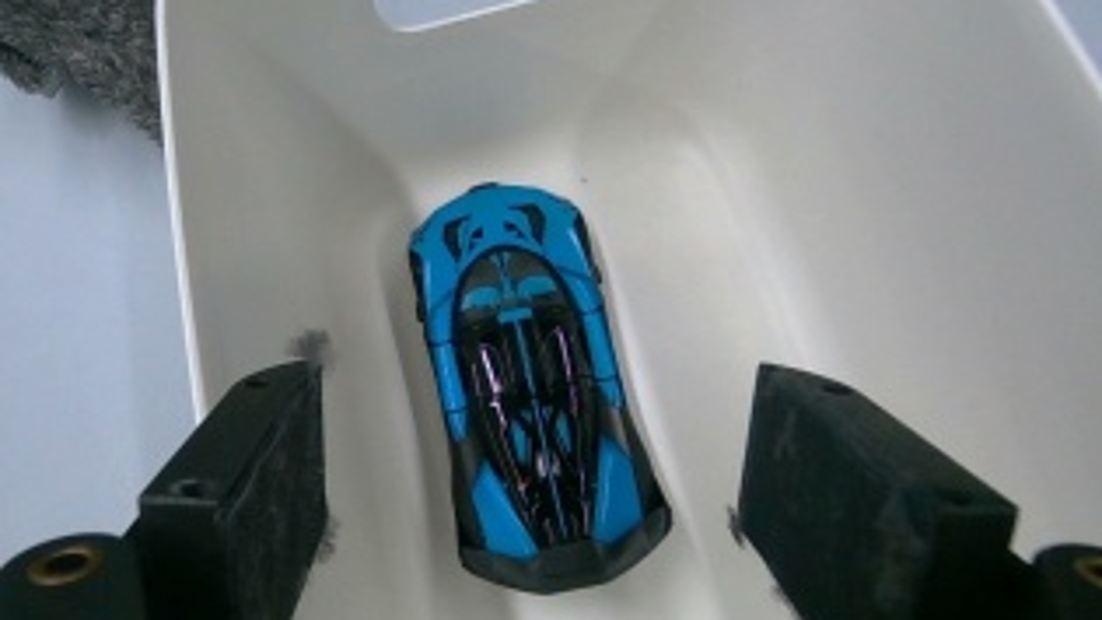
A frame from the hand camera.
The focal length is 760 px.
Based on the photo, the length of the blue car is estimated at 14.7 centimeters.
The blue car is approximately 6.1 centimeters in width.
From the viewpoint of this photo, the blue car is 25.3 centimeters away.
